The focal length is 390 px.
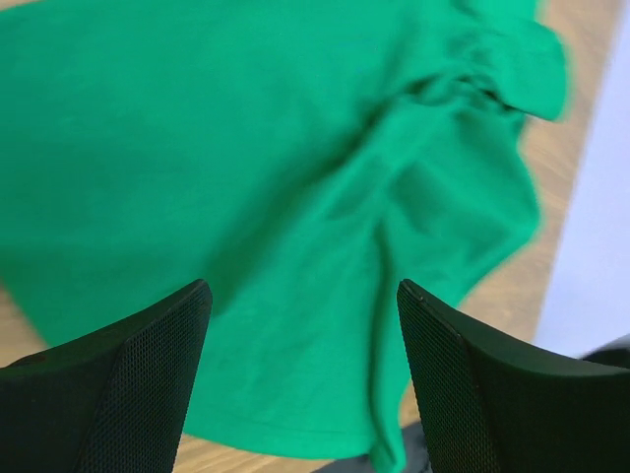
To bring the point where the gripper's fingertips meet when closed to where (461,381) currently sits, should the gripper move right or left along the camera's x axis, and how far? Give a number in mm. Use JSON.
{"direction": "right", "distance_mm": 38}

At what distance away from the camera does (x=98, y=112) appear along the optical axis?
16.1cm

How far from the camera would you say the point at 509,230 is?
321mm

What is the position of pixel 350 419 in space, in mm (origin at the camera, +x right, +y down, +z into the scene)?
(30, 160, 347)

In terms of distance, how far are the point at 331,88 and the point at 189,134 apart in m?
0.101

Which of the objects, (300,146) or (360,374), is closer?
(300,146)

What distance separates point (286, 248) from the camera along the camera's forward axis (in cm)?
24.9

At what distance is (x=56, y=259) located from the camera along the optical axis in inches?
6.39

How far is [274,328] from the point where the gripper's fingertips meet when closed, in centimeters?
11.8

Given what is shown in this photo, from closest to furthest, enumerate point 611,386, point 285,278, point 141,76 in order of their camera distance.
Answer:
1. point 611,386
2. point 141,76
3. point 285,278

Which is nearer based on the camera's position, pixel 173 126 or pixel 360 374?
pixel 173 126

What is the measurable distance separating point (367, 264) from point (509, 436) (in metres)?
0.244

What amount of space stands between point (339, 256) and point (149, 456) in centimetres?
20.1

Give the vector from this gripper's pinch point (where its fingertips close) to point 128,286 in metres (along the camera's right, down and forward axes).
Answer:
(-0.086, 0.005, 0.036)

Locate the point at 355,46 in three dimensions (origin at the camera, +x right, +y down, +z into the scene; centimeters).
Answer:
(2.5, -12.8, 25.1)

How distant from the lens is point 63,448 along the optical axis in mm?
67

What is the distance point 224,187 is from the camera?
0.209 meters

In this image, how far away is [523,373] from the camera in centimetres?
6.2

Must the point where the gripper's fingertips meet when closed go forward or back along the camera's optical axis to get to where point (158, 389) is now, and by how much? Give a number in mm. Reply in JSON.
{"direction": "back", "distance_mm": 47}

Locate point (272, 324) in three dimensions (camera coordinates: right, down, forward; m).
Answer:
(-0.030, 0.055, 0.256)

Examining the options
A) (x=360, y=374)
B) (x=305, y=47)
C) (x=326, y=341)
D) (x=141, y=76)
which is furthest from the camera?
(x=360, y=374)

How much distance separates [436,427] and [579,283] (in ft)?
2.493

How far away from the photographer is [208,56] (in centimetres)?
18.7

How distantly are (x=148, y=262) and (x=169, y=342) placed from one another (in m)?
0.092

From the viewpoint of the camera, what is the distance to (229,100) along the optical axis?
199 mm

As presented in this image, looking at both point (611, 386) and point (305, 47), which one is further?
point (305, 47)

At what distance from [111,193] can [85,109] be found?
36 millimetres
